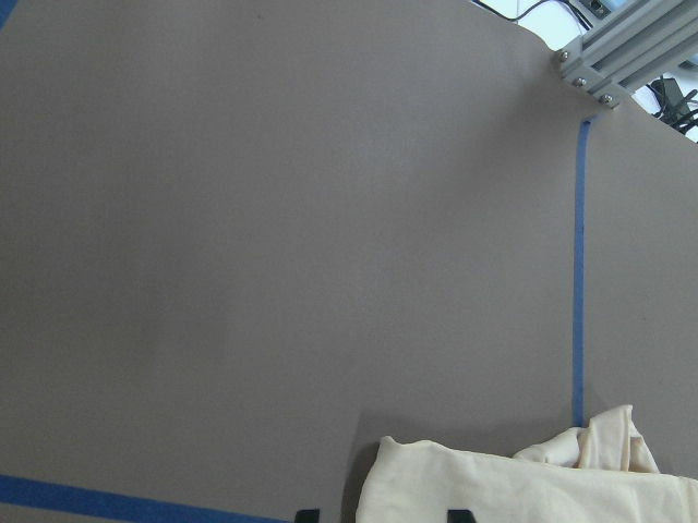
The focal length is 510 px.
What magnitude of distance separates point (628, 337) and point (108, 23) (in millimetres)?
414

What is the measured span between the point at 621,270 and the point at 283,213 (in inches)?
11.32

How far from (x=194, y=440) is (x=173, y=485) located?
2.1cm

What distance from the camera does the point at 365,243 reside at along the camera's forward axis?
312 millimetres

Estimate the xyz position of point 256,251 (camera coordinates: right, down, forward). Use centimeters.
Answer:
(-5.1, -0.7, 28.0)

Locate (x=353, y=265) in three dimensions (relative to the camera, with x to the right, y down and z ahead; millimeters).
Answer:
(3, 0, 304)

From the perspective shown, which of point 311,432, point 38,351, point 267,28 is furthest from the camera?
point 267,28

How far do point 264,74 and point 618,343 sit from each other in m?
0.322

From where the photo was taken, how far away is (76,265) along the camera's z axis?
239mm

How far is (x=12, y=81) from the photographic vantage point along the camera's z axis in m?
0.248

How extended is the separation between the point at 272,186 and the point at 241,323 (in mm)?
82

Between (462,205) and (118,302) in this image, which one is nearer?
(118,302)

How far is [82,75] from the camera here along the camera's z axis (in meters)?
0.264

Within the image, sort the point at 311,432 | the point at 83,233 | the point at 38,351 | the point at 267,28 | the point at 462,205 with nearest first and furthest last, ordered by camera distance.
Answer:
the point at 38,351, the point at 83,233, the point at 311,432, the point at 267,28, the point at 462,205

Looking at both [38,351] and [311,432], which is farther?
[311,432]

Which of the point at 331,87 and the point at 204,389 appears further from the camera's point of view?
the point at 331,87

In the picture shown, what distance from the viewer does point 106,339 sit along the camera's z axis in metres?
0.236

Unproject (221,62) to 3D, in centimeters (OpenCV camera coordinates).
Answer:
(-7.6, -12.0, 30.2)

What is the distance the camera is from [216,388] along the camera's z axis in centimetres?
25.1

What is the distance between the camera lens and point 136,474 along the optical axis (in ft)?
0.741

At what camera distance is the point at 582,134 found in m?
0.437

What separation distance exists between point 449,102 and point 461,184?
0.066 metres

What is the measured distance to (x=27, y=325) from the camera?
8.81 inches
